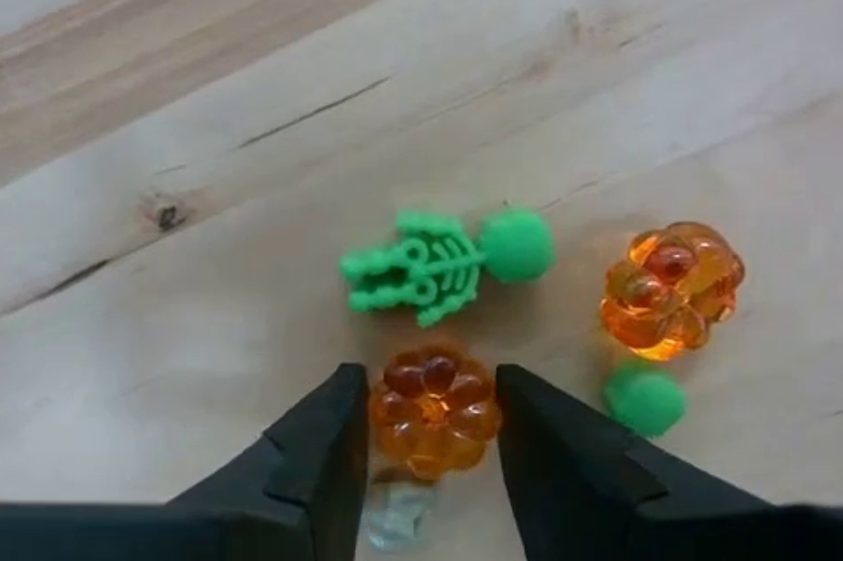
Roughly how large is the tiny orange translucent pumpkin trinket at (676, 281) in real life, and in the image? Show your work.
Physical size ~ 2.2 cm
Edges: (623, 342), (719, 234)
Apparent size = sqrt((719 - 623)**2 + (342 - 234)**2) = 144 px
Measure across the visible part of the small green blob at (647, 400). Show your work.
Physical size ~ 1.3 cm
Edges: (611, 378), (678, 420)
Apparent size = sqrt((678 - 611)**2 + (420 - 378)**2) = 79 px
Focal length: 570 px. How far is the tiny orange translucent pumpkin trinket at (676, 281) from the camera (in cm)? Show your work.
Depth = focal length * physical size / apparent size = 570 * 2.2 / 144 = 8.7 cm
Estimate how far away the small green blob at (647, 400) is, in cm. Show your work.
Depth = focal length * physical size / apparent size = 570 * 1.3 / 79 = 9.4 cm
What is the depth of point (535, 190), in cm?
8.8
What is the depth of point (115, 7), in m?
0.08
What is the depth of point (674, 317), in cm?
8.8
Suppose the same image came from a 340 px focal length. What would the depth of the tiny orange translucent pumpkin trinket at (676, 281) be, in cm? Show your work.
Depth = focal length * physical size / apparent size = 340 * 2.2 / 144 = 5.2 cm
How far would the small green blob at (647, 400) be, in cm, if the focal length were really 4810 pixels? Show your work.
Depth = focal length * physical size / apparent size = 4810 * 1.3 / 79 = 79.2 cm
